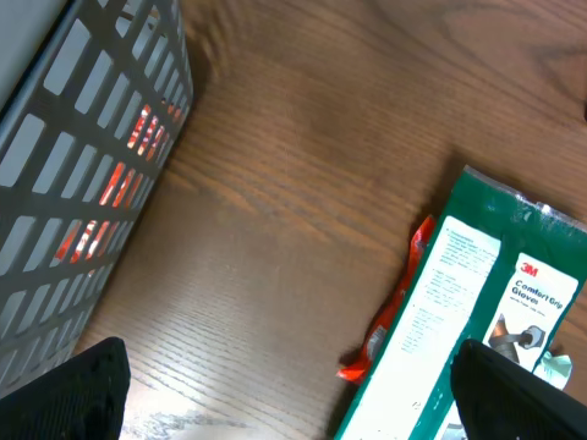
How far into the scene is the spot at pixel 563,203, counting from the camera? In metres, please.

~0.39 metres

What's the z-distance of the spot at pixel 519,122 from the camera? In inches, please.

~15 inches

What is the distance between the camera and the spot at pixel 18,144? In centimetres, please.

~13 centimetres

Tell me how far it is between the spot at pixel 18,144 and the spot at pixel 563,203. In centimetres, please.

~44 centimetres

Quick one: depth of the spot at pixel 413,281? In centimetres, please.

~33 centimetres

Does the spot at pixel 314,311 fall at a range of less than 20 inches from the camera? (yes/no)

Yes

